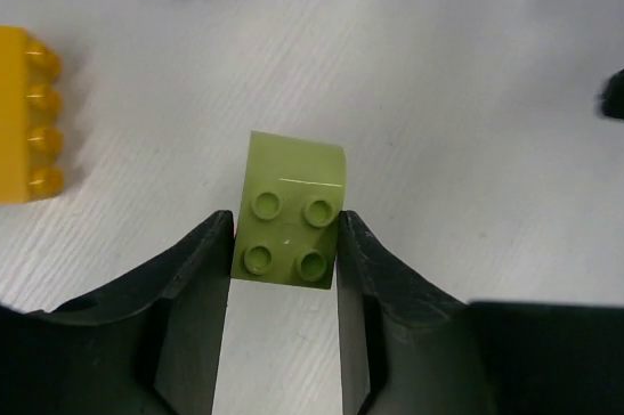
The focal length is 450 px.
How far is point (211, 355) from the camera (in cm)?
11.2
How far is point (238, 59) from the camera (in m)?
0.201
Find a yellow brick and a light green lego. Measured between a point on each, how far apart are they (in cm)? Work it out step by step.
Yellow brick: pixel (13, 104), depth ≈ 15.4 cm
Light green lego: pixel (294, 186), depth ≈ 13.9 cm
Difference across the image ≈ 10.2 cm
Depth difference = 15.4 − 13.9 = 1.5 cm
Straight-line distance = √(difference across the image² + depth difference²) = √(10.2² + 1.5²) = 10.3 cm
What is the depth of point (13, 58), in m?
0.154
